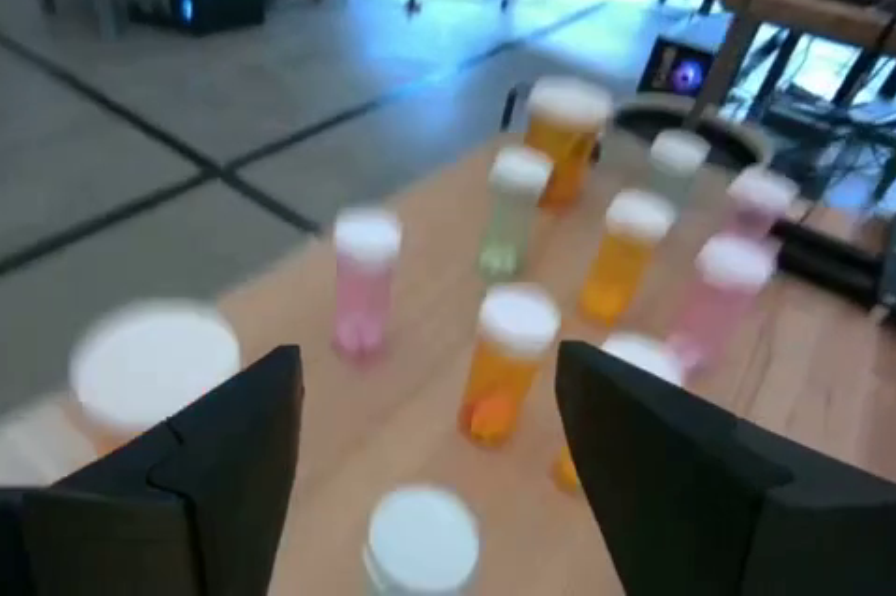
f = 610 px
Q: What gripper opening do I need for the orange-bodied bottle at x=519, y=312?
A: Maybe 2.2 cm.
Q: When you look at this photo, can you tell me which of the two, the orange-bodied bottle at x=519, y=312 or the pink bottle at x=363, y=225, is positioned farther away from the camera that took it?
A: It's the pink bottle.
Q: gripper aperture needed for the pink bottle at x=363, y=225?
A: Maybe 2.1 cm.
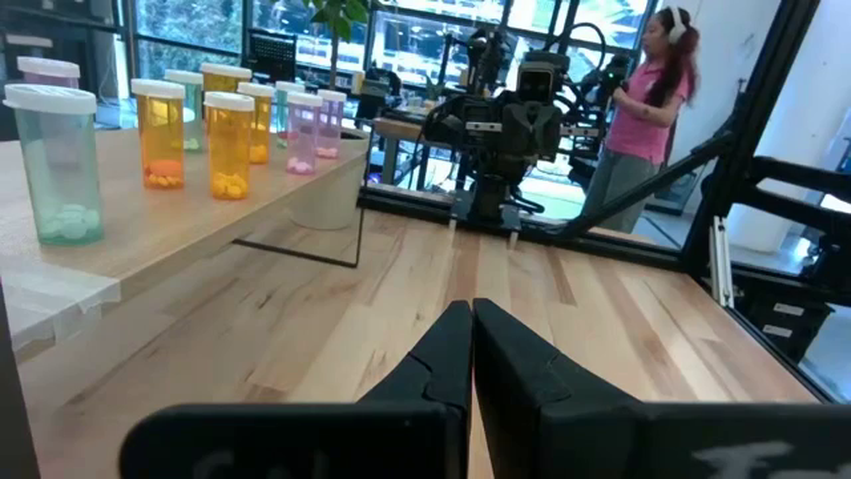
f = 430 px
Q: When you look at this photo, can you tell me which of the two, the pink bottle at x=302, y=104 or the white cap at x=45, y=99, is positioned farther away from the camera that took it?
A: It's the pink bottle.
